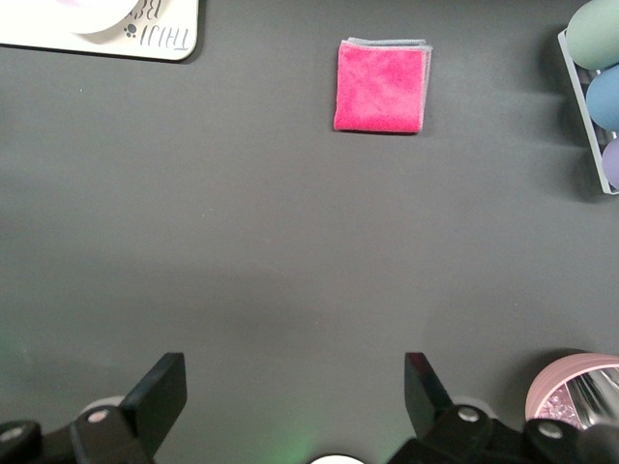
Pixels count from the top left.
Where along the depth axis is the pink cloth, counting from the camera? 50.3 cm
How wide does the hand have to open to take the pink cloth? 11.9 cm
